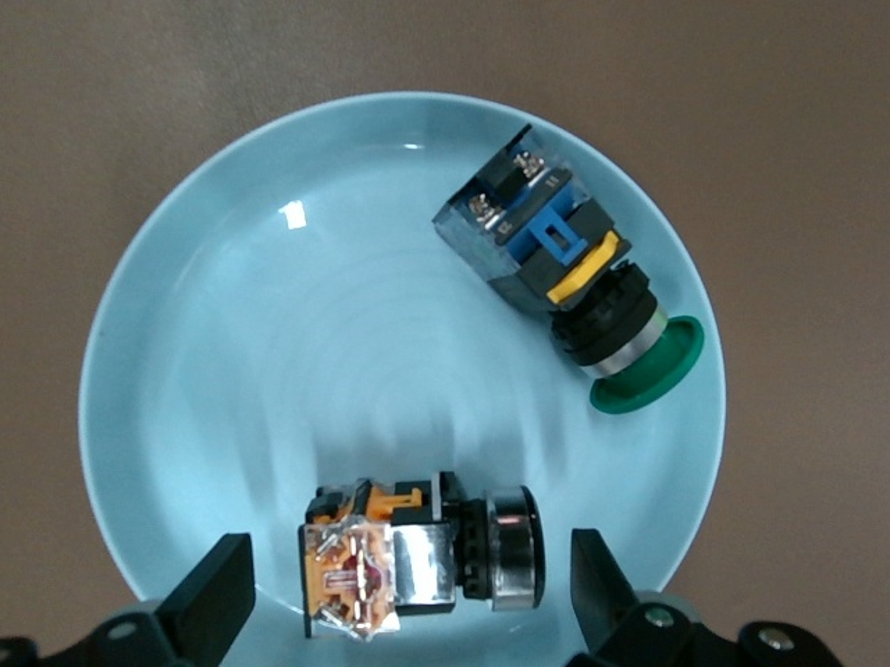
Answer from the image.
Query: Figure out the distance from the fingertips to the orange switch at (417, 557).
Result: 1.8 centimeters
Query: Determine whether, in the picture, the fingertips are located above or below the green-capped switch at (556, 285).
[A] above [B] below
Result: [B] below
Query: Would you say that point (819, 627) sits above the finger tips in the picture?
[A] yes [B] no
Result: [B] no
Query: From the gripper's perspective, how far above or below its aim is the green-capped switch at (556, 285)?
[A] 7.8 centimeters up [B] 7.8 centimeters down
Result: [A] 7.8 centimeters up
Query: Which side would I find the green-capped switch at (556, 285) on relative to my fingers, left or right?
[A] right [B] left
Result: [A] right
